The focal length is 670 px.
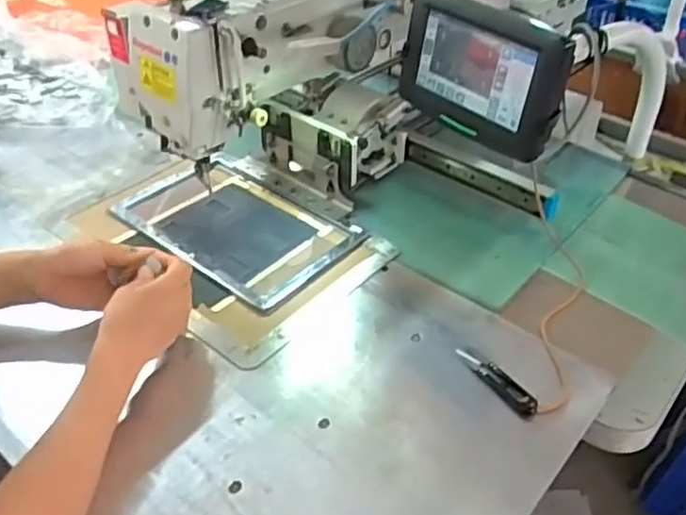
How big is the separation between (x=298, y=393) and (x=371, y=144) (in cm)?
46.2

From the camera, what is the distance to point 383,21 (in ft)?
3.359

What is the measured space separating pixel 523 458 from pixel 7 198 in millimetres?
761

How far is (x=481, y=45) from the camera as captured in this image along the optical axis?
733 mm

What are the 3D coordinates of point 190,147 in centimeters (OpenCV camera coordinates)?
(-19.0, -13.7, 84.0)

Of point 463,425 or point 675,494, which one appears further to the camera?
point 675,494

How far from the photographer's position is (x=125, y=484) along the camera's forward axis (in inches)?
23.15

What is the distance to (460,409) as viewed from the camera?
0.657m

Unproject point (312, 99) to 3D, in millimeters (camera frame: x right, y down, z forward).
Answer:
(-46, -240, 1012)

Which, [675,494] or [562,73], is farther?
[675,494]

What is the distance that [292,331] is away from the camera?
0.737 m

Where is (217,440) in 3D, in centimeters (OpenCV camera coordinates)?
(-11.6, 16.8, 62.5)

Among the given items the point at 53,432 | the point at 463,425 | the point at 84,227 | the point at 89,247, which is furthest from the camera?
the point at 84,227

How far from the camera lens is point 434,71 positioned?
797mm

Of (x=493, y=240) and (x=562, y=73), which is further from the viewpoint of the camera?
(x=493, y=240)

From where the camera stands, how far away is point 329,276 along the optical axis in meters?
0.814

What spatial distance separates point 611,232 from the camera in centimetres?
106.7

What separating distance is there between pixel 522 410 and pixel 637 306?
365 millimetres

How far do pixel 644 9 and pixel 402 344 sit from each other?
5.771 ft

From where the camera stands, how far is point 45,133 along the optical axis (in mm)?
1114

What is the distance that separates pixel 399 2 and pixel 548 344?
1.891 ft

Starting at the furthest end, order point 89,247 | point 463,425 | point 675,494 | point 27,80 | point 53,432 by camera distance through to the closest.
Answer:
point 675,494, point 27,80, point 89,247, point 463,425, point 53,432

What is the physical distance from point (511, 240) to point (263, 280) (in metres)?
0.339
